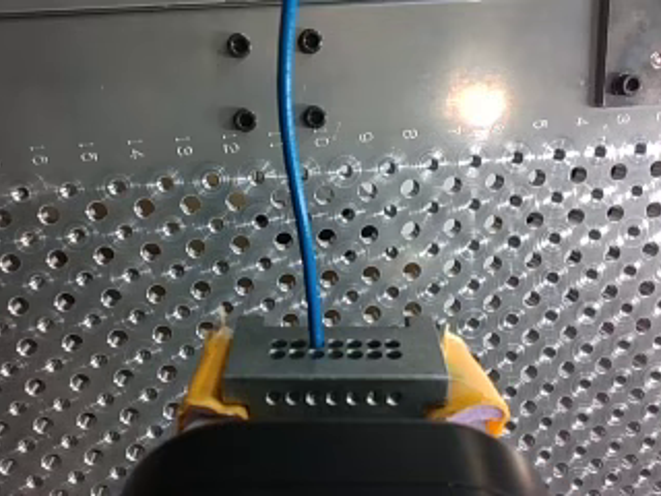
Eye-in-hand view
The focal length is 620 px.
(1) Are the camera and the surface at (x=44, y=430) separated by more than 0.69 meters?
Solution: Nope
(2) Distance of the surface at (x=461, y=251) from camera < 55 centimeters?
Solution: Yep
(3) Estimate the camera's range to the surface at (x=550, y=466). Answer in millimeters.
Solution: 336 millimeters
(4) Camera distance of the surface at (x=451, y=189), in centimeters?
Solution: 29 centimeters
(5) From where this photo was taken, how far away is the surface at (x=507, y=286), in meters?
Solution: 0.31 meters
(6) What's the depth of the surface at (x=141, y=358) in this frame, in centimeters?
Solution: 29 centimeters
